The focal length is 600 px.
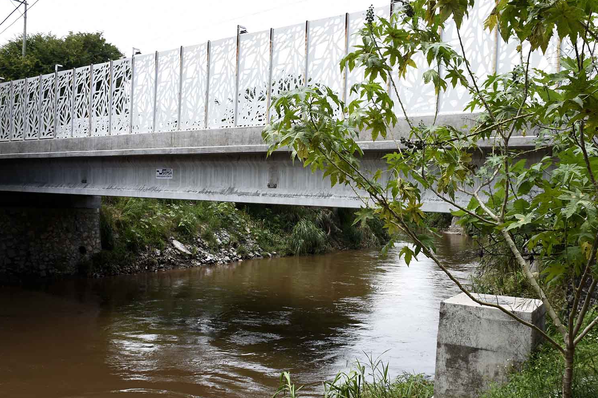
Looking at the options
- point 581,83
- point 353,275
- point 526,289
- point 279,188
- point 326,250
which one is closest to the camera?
point 581,83

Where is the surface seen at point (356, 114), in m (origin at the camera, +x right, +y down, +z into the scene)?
(0.32, -0.47, 3.35)

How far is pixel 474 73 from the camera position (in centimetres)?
675

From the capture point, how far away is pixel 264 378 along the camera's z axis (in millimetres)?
7841

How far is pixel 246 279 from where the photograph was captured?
54.5 ft

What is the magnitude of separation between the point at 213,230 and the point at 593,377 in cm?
1815

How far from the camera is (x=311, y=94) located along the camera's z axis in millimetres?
3091

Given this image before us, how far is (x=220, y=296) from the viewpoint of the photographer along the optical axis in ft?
45.7

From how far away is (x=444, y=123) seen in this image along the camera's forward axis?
20.2 ft

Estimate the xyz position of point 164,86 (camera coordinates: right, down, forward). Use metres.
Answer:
(-2.34, -1.96, 10.74)

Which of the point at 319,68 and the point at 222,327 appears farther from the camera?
the point at 222,327

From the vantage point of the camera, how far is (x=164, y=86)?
10728 mm

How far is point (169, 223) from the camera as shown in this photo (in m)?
19.4

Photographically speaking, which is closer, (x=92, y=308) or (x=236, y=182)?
(x=236, y=182)

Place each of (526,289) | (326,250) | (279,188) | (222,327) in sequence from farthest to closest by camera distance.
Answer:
(326,250) > (222,327) > (279,188) > (526,289)

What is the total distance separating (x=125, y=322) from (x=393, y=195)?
30.3 feet

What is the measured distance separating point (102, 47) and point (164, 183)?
68.2 feet

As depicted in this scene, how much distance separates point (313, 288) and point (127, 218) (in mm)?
6525

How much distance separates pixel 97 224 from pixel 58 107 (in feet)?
16.1

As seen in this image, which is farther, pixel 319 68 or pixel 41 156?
pixel 41 156

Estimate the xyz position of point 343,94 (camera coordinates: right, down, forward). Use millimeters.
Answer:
(587, -1378, 8030)

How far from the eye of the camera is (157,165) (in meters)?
11.2

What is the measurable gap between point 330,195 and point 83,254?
10460mm
